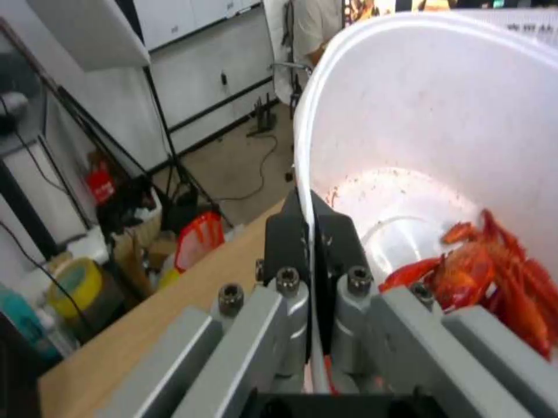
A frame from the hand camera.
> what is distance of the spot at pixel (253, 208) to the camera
around 2177 millimetres
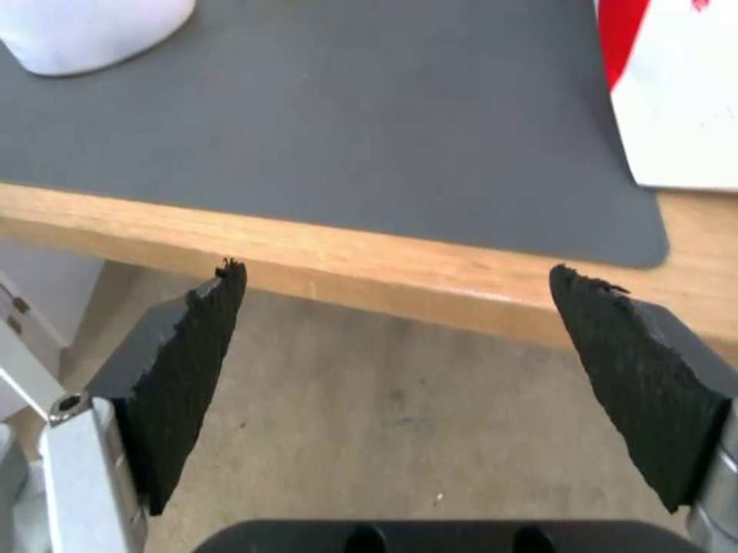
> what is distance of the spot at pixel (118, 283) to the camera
around 1319 millimetres
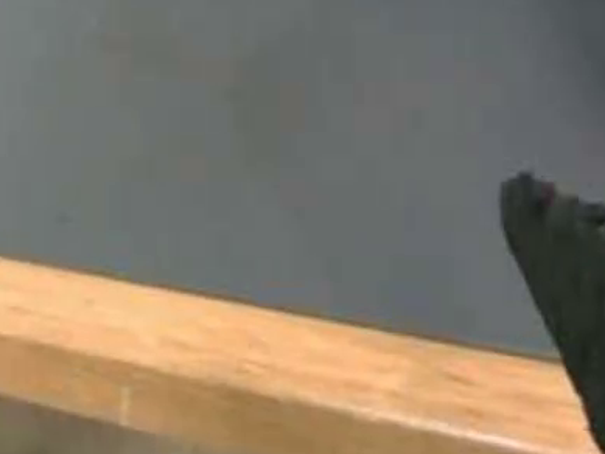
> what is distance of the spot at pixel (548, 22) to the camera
around 399 millimetres
